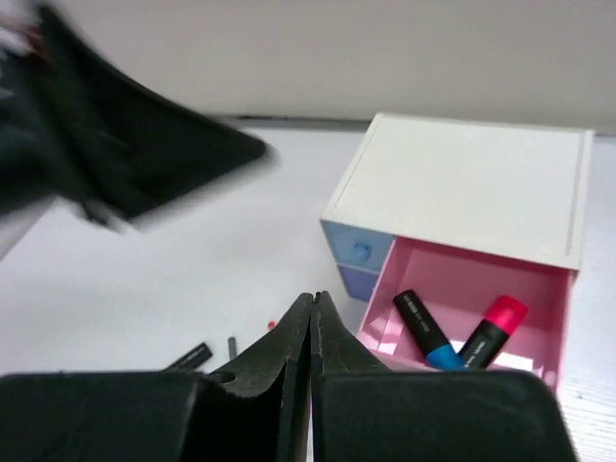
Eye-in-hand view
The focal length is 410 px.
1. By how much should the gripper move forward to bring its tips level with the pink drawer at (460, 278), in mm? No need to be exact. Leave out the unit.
157
